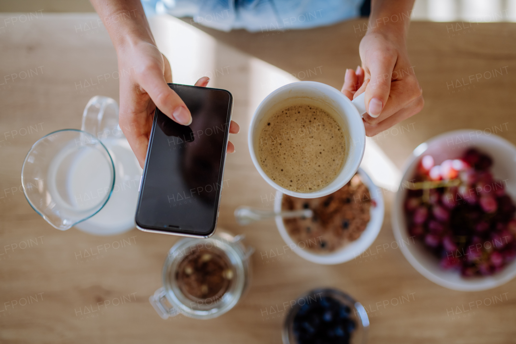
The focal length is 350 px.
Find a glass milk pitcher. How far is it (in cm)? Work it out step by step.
Location: (84, 174)
Edges: (73, 226), (101, 96)
Apparent size = sqrt((101 - 73)**2 + (226 - 96)**2) = 133 px
Actual size ~ 15.4 cm
Depth = focal length * actual size / apparent size = 350 * 15.4 / 133 = 40.5 cm
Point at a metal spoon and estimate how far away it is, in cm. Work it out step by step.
Location: (263, 214)
Edges: (235, 215), (313, 213)
Apparent size = sqrt((313 - 235)**2 + (215 - 213)**2) = 78 px
Actual size ~ 9.4 cm
Depth = focal length * actual size / apparent size = 350 * 9.4 / 78 = 42.2 cm
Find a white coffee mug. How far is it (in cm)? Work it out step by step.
Location: (323, 101)
Edges: (262, 101), (363, 152)
Apparent size = sqrt((363 - 262)**2 + (152 - 101)**2) = 113 px
Actual size ~ 9.9 cm
Depth = focal length * actual size / apparent size = 350 * 9.9 / 113 = 30.7 cm
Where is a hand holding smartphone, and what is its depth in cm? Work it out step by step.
Location: (186, 166)
Edges: (168, 233), (207, 88)
Apparent size = sqrt((207 - 168)**2 + (233 - 88)**2) = 150 px
Actual size ~ 14.2 cm
Depth = focal length * actual size / apparent size = 350 * 14.2 / 150 = 33.1 cm
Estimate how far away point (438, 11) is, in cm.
56.9
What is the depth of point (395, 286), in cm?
44.7
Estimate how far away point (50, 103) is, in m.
0.45
